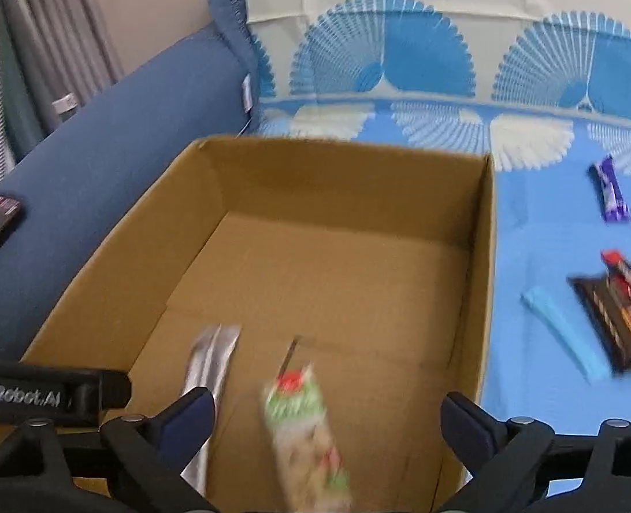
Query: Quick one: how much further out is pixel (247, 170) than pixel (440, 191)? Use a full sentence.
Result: The depth of pixel (247, 170) exceeds that of pixel (440, 191) by 2.4 in.
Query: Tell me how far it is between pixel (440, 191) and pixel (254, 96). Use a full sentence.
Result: Measured point to point, pixel (440, 191) and pixel (254, 96) are 15.0 in apart.
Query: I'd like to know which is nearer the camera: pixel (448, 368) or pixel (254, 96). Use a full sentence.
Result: Of pixel (448, 368) and pixel (254, 96), the one in front from the camera's view is pixel (448, 368).
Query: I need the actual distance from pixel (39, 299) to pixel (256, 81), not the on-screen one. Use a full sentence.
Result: The vector from pixel (39, 299) to pixel (256, 81) has a length of 17.9 in.
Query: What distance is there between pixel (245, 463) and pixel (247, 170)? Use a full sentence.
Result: Pixel (247, 170) lies at a distance from pixel (245, 463) of about 10.4 in.
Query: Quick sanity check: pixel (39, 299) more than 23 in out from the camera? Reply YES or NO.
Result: NO
